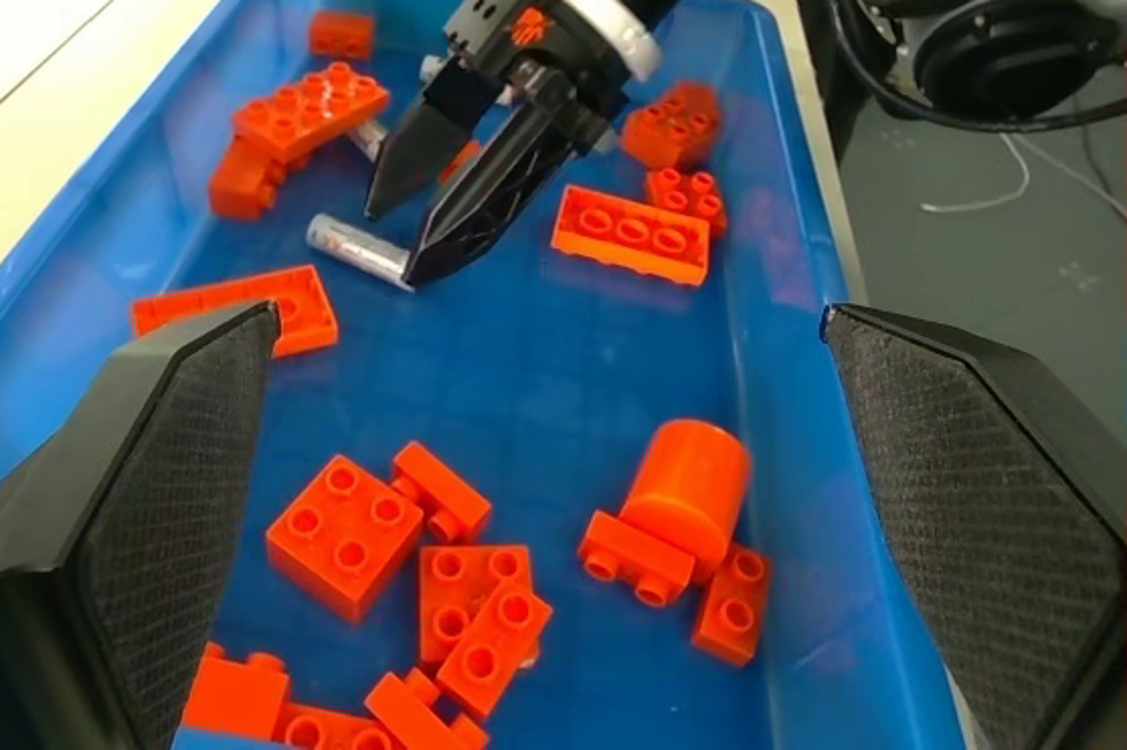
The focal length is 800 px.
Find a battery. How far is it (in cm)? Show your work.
Location: (357, 249)
Endpoints: (308, 226), (401, 268)
Apparent size = √((401 - 308)² + (268 - 226)²) = 102 px
Actual size ≈ 3.9 cm
Depth = focal length × actual size / apparent size = 800 × 3.9 / 102 = 30.6 cm
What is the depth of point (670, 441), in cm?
22.9
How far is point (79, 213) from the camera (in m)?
0.228
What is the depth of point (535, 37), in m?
0.248
